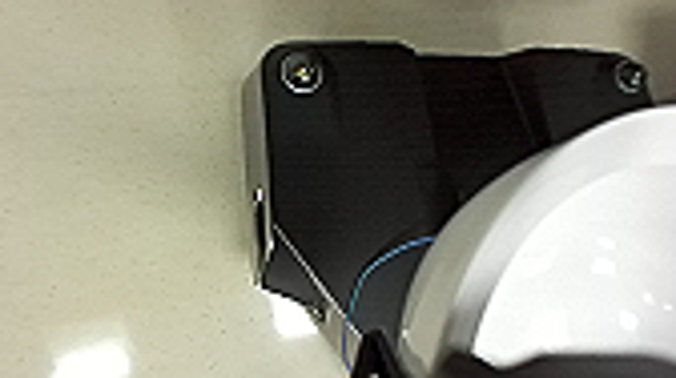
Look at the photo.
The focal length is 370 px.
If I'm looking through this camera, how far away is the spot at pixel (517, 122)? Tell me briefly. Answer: Estimated at 577 mm.
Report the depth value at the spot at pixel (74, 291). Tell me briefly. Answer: The spot at pixel (74, 291) sits about 667 mm away.
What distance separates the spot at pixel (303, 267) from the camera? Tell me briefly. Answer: Somewhere near 425 mm.
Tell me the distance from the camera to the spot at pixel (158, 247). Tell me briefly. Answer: Close to 694 mm.
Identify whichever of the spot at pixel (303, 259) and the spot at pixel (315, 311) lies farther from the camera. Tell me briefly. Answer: The spot at pixel (315, 311) is more distant.
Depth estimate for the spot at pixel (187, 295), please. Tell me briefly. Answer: Around 693 mm.
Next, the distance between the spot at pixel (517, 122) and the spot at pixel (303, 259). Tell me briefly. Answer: I get 406 mm.
